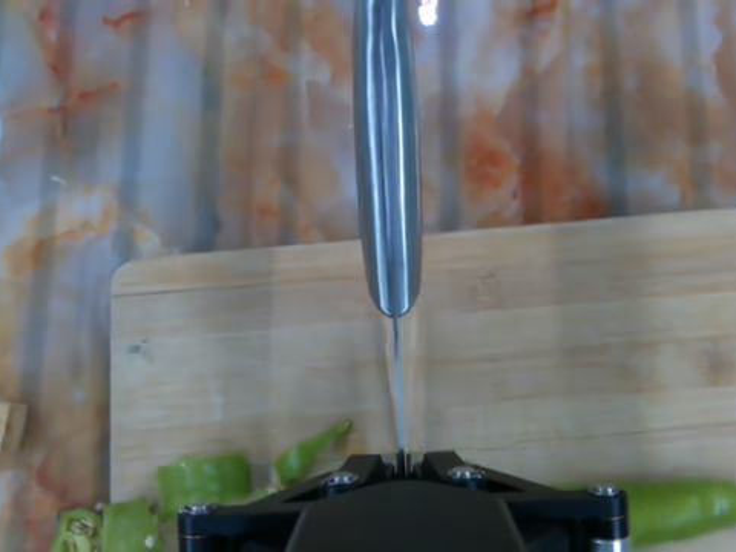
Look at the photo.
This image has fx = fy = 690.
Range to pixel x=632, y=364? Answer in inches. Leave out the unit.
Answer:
11.6
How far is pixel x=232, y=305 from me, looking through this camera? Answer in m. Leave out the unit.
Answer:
0.322
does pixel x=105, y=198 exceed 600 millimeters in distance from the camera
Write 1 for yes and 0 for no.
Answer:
0
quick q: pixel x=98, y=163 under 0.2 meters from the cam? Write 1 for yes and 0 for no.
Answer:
0
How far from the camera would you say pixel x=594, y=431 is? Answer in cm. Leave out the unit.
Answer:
29.1
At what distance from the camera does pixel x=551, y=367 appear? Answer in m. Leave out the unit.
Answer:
0.299
